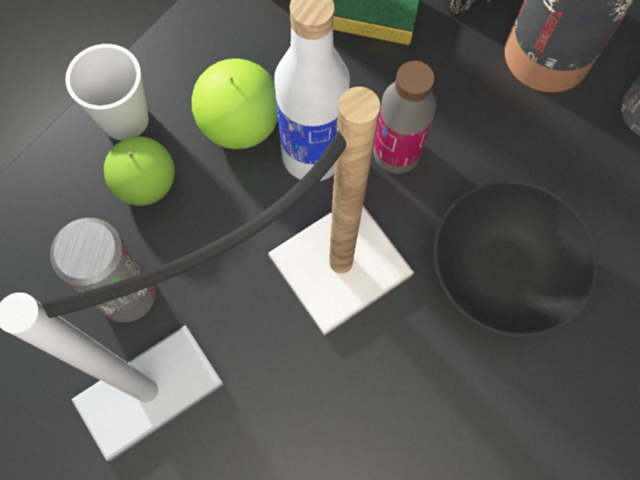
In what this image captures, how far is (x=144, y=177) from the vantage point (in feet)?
2.151

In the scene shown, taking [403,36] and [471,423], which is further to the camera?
[403,36]

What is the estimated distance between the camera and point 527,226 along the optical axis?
687 millimetres

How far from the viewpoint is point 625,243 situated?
2.281 ft

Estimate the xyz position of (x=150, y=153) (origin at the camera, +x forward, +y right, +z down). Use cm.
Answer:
(66.1, -15.2, -7.7)

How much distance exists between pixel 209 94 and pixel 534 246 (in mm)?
329

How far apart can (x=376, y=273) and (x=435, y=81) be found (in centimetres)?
21.8

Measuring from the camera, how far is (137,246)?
2.266ft

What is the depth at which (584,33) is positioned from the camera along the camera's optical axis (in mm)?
651

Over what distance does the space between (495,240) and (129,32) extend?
1.194 m

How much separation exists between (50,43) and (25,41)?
0.182 ft

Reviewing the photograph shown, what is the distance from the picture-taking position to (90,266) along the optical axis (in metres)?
0.545

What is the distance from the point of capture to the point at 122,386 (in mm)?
539

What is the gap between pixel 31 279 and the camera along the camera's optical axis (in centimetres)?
68.0

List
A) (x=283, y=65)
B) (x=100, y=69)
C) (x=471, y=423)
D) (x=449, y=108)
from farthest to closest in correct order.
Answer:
(x=449, y=108) > (x=100, y=69) > (x=471, y=423) > (x=283, y=65)

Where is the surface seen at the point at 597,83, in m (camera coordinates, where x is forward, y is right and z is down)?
(0.750, 0.282, -0.159)

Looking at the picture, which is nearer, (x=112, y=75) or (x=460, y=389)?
(x=460, y=389)
